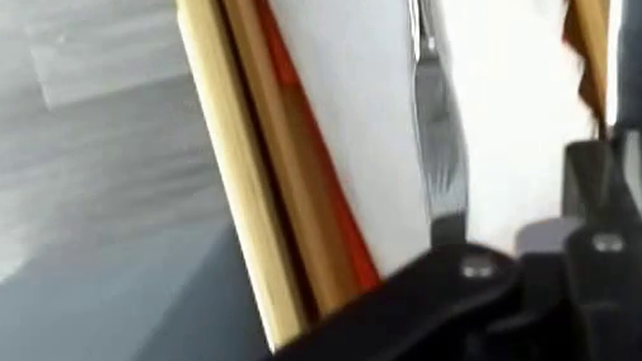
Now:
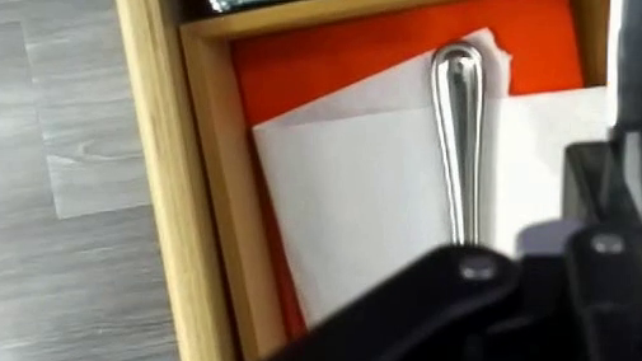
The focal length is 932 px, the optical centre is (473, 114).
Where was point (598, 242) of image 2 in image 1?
on the gripper
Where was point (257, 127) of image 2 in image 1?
out of view
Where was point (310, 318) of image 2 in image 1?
[293, 44]
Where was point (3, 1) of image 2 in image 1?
out of view
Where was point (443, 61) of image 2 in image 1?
out of view
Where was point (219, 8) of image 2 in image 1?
out of view
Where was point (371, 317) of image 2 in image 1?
on the gripper
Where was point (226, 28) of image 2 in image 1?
out of view
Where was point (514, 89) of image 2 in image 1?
out of view
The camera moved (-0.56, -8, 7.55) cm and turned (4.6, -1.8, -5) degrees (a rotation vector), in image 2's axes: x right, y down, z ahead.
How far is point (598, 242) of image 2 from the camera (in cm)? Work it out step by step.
In image 1: it moves with the camera, so can't triangulate
Estimated depth ≈ 12.8 cm
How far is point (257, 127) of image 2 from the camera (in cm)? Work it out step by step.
In image 1: out of view, so can't triangulate
Estimated depth ≈ 34.3 cm
